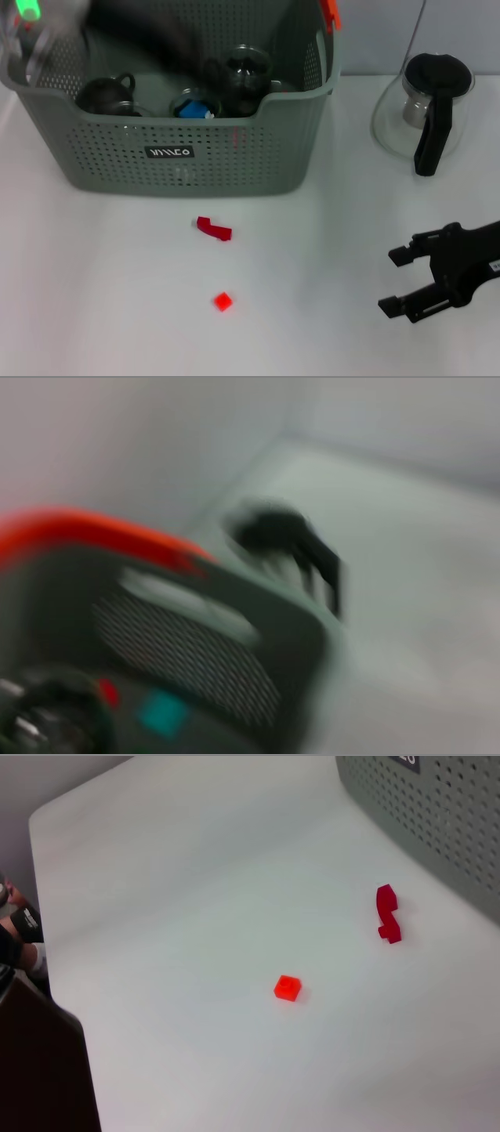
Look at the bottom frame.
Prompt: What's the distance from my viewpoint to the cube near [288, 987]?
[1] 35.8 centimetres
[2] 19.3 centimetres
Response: 1

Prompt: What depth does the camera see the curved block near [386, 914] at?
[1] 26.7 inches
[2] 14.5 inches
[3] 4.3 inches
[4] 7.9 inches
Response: 2

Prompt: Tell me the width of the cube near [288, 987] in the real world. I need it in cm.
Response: 1.8 centimetres

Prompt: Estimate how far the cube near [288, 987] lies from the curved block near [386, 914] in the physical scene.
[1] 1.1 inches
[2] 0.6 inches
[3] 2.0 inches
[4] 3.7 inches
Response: 4

